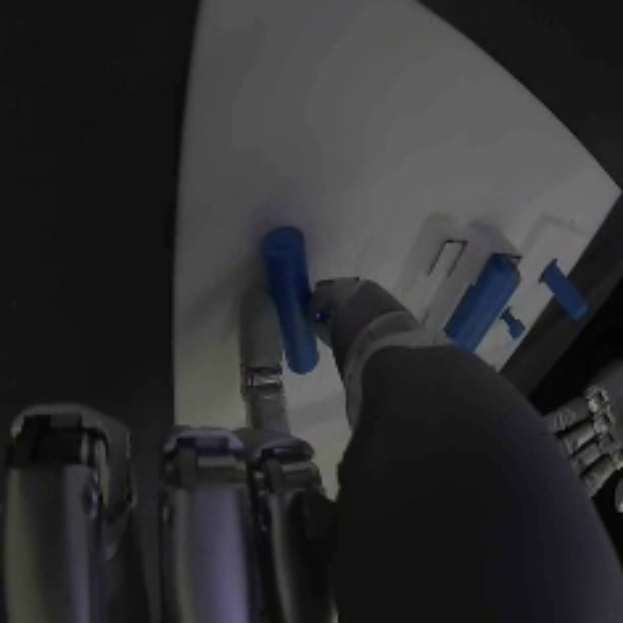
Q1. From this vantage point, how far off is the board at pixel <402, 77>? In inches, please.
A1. 4.2 in

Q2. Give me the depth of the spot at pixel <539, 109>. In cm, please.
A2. 14.8 cm

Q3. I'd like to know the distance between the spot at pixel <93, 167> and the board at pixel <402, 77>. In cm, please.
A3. 9.4 cm

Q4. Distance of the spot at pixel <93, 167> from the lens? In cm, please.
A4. 8.3 cm

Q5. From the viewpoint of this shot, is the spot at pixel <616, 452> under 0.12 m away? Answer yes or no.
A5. no

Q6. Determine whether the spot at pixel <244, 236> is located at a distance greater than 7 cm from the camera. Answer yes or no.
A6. yes

